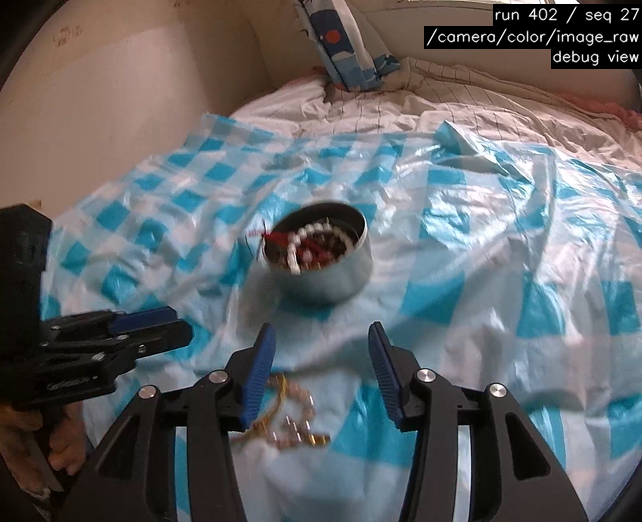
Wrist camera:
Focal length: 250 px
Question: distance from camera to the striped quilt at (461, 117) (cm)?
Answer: 40.9 centimeters

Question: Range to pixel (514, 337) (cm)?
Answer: 13.1 centimeters

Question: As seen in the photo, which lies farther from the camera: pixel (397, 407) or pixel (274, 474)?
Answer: pixel (274, 474)

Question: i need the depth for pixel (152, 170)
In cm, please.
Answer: 41.3 centimeters

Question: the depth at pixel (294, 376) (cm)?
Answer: 17.1 centimeters

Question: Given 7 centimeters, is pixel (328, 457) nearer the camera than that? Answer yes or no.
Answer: no

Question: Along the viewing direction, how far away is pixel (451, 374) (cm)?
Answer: 14.0 centimeters

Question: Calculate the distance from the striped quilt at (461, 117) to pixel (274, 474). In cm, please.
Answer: 64.9 centimeters

